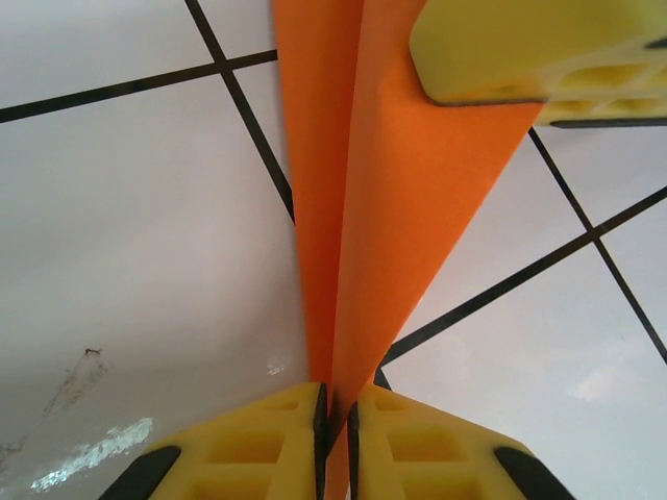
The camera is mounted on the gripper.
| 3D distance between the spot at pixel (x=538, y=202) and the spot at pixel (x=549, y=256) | 0.8 in |
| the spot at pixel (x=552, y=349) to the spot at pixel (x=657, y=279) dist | 2.3 in |
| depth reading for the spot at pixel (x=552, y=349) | 5.2 in |
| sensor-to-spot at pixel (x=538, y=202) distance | 5.8 in |
